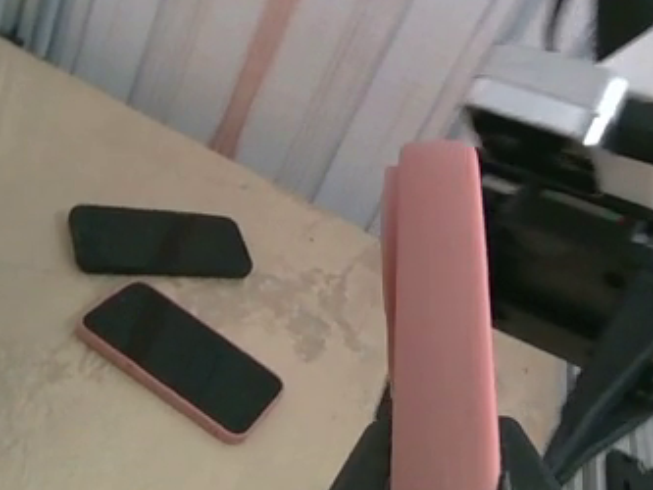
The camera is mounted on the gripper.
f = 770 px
(1) Can you tell how much farther the camera is from point (157, 149) than from point (38, 228) (m)? Digits only.
Solution: 0.148
(2) What is the direct line distance between point (38, 228) and point (450, 61) (m)? Digits only.
Solution: 0.422
(3) How far apart are point (361, 218) and point (257, 116) in real space, point to point (m)? Digits only.
Solution: 0.167
(4) Point (218, 287) is how far from point (434, 155) (m)? Digits only.
Solution: 0.591
(5) How far does point (257, 116) lie from the point of view of this shot (m)? Digits only.
Solution: 0.875
(6) Between point (434, 155) and point (361, 218), which is further from where the shot was taken?
Solution: point (361, 218)
(7) which one closer to camera, point (450, 61) or point (218, 287)?
Solution: point (218, 287)
